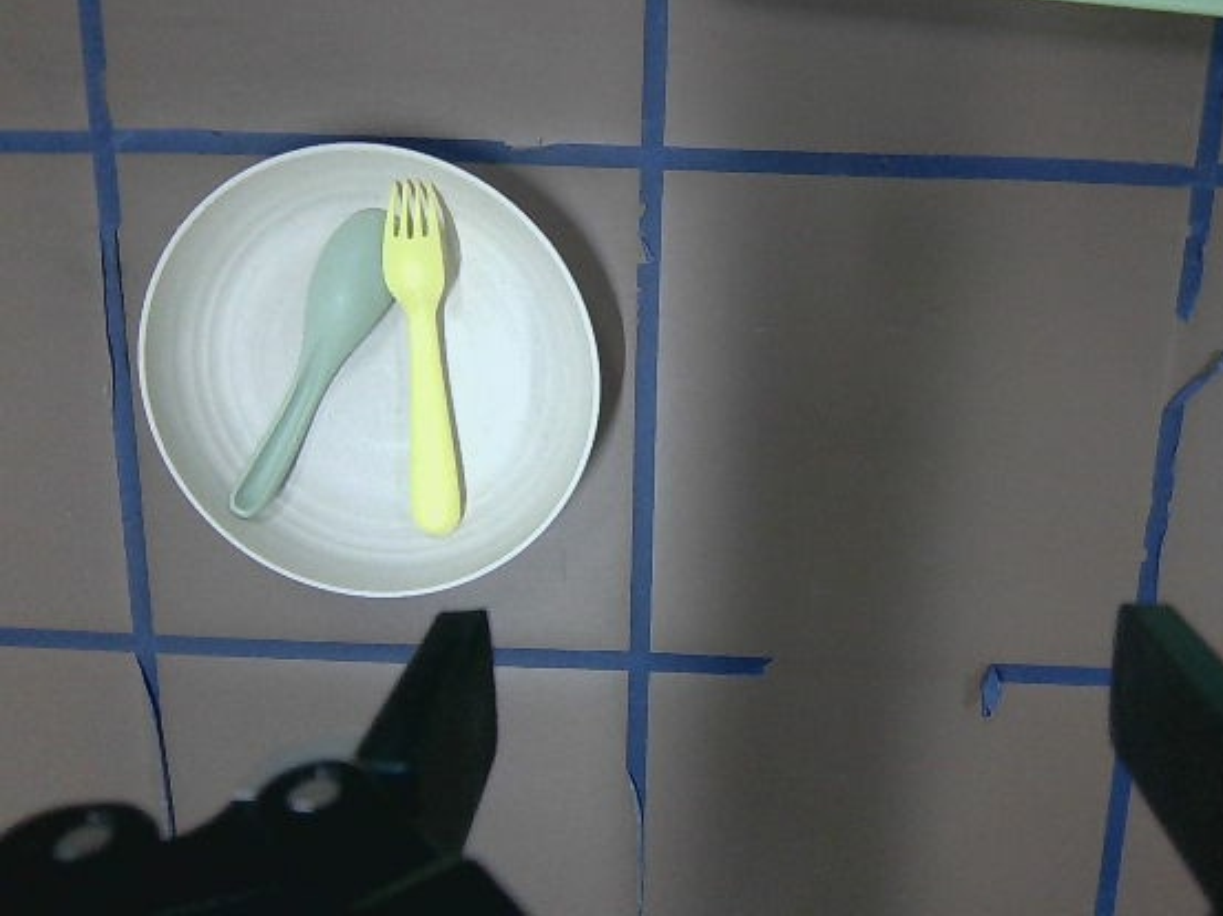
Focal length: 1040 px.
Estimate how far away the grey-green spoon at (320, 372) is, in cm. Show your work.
True size ≈ 13.8 cm
Edges: (276, 494), (379, 212)
Size in pixels = sqrt((379 - 276)^2 + (494 - 212)^2) = 300 px
Distance = focal length * true size / size in pixels = 1040 * 13.8 / 300 = 47.8 cm
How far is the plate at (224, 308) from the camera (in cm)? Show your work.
True size ≈ 19.6 cm
Edges: (140, 370), (598, 370)
Size in pixels = 598 - 140 = 458 px
Distance = focal length * true size / size in pixels = 1040 * 19.6 / 458 = 44.5 cm
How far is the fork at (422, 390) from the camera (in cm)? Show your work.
True size ≈ 15.7 cm
Edges: (408, 180), (433, 533)
Size in pixels = sqrt((433 - 408)^2 + (533 - 180)^2) = 354 px
Distance = focal length * true size / size in pixels = 1040 * 15.7 / 354 = 46.1 cm
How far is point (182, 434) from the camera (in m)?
0.455
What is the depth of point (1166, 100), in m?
0.441
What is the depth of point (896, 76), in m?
0.440
